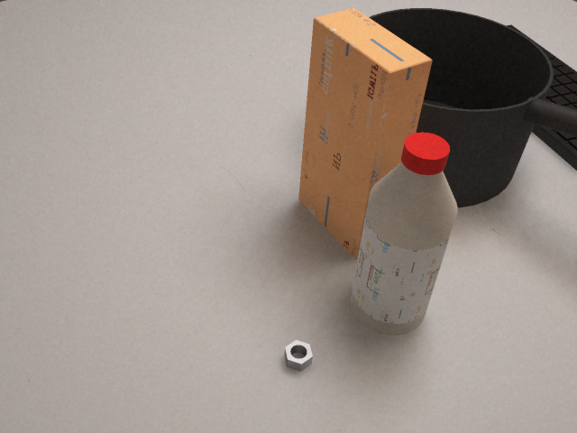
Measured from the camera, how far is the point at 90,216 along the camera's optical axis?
59.2cm

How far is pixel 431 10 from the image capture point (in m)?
0.690

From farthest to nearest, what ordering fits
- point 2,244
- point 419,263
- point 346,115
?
point 2,244, point 346,115, point 419,263

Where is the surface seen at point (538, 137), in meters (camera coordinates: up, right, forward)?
(0.090, 0.284, 0.723)

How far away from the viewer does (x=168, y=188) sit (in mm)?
627

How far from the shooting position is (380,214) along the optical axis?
0.440 m

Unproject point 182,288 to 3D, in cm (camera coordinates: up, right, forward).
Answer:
(-6.0, -8.9, 53.4)

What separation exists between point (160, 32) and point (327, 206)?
42.3 centimetres

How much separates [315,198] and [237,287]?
4.57 inches

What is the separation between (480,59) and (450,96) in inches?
2.36

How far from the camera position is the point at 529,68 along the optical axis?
65.2 centimetres

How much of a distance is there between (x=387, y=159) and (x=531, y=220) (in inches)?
8.06

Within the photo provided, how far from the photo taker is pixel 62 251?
55.8 cm

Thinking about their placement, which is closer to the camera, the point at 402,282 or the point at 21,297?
the point at 402,282

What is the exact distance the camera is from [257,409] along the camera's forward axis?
1.493 ft

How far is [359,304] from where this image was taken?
0.509m

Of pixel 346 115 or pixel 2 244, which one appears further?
pixel 2 244
